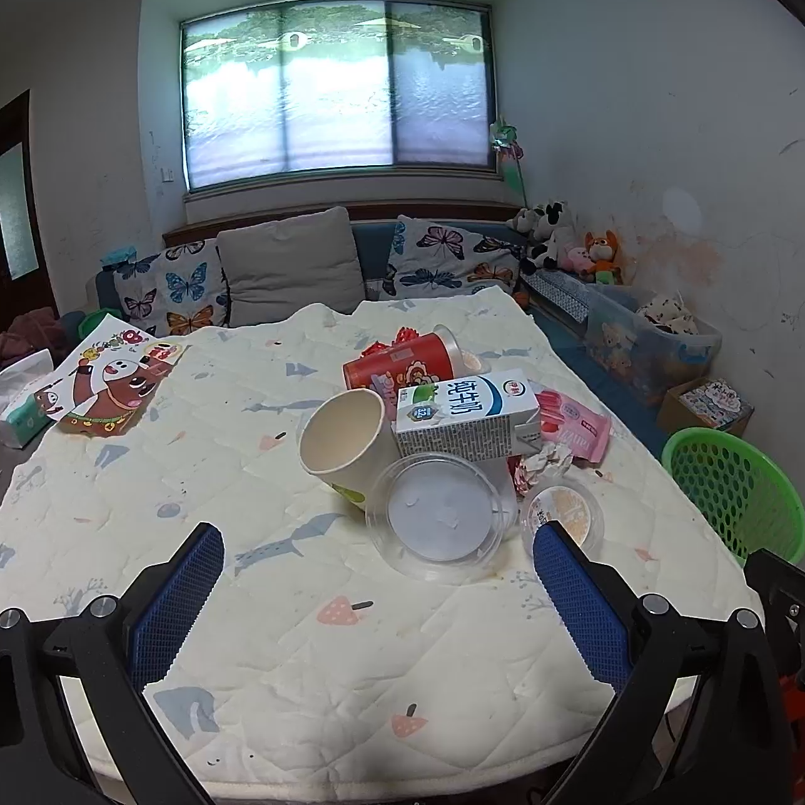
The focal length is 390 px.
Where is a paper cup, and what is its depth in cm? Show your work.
Position in the image: (346, 441)
Opposite edges: (324, 481), (381, 399)
Apparent size = sqrt((381 - 324)^2 + (481 - 399)^2) = 100 px
True size: about 7.1 cm
Distance from the camera = focal length * true size / apparent size = 390 * 7.1 / 100 = 27.7 cm
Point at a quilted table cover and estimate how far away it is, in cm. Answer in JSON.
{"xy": [291, 693], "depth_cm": 18.7}
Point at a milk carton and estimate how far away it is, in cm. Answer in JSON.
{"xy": [486, 416], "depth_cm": 26.2}
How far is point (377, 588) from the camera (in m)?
0.25
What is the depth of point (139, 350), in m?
0.56
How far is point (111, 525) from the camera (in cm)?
29.8
